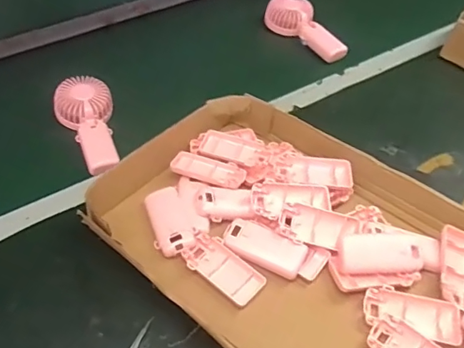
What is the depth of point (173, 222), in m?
0.584
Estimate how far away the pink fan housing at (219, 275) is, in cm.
55.1
